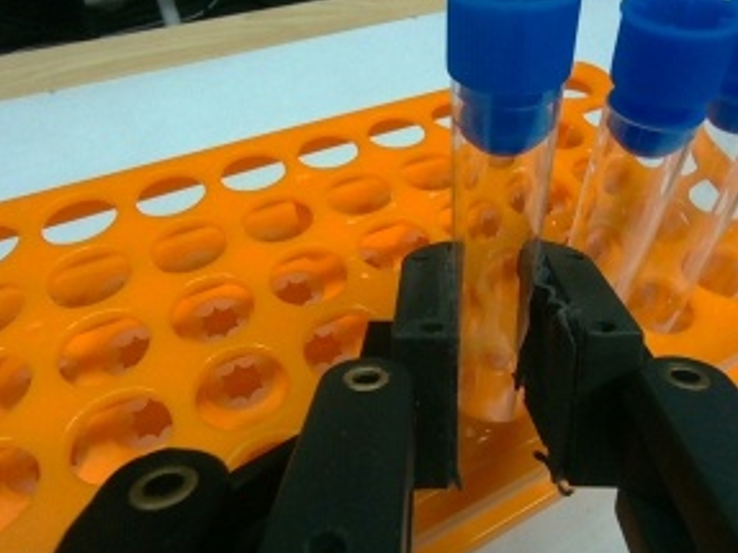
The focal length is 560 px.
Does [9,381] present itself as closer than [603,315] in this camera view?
No

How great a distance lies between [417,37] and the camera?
32.4 cm

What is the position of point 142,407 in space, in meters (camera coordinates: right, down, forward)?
(-0.044, 0.026, 0.117)

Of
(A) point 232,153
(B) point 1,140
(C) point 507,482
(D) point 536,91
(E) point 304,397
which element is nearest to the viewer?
(D) point 536,91

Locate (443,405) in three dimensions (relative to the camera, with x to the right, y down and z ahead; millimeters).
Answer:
(11, 18, 79)

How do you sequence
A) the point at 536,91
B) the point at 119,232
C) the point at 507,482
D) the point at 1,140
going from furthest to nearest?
the point at 1,140, the point at 119,232, the point at 507,482, the point at 536,91

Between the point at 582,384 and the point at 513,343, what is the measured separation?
0.048 ft

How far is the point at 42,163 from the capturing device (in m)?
0.251

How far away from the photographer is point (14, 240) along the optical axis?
17.4cm

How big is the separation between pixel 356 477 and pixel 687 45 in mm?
63

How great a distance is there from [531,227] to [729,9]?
0.039 meters

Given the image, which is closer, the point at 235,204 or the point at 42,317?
the point at 42,317

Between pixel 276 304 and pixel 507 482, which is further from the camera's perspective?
pixel 276 304

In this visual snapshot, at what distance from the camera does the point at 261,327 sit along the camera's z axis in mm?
126

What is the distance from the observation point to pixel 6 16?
1.552 m

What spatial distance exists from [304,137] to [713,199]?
0.381 feet

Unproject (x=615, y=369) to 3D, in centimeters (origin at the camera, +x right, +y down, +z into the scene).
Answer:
(3.2, 1.2, 6.9)

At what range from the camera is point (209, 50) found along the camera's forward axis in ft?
1.174

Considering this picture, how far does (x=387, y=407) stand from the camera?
64 mm

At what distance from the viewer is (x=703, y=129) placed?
8.9 cm

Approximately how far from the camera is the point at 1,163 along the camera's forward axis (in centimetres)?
25.2

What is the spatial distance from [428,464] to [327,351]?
48mm
